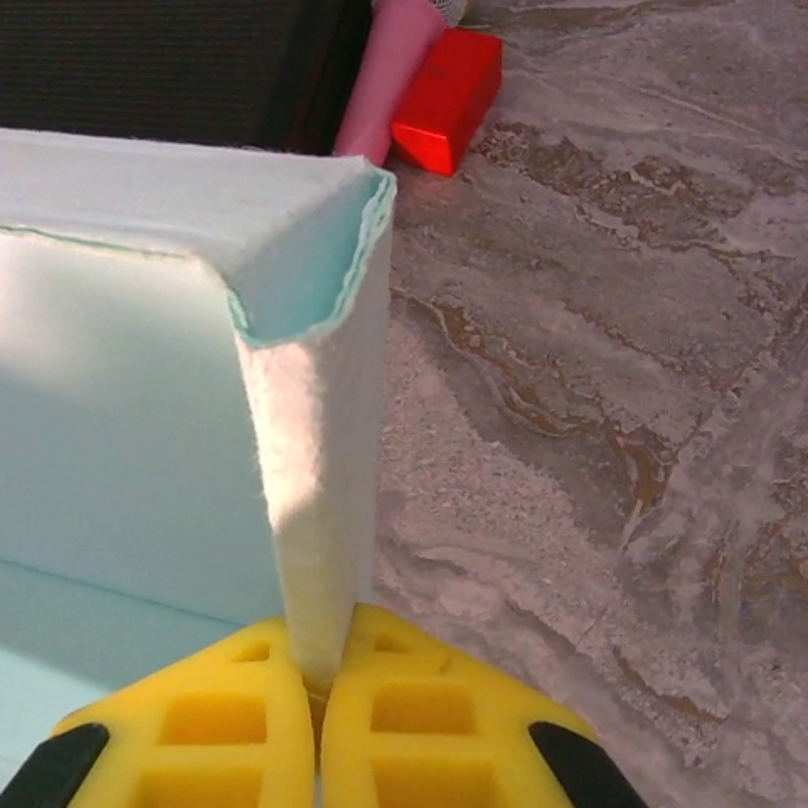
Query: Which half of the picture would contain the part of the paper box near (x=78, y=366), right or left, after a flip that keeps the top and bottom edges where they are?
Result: Right
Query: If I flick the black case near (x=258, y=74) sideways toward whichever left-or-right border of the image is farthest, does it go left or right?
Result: Right
